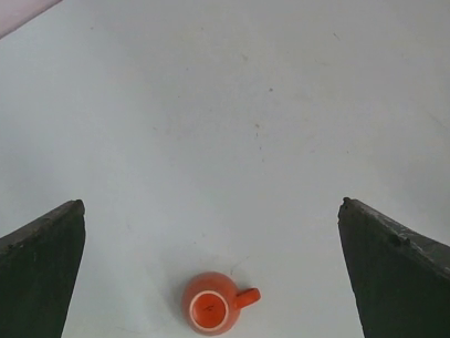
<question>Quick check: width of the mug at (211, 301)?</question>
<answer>Around 5.9 centimeters.</answer>
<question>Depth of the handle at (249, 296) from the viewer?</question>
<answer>Around 44.3 centimeters.</answer>
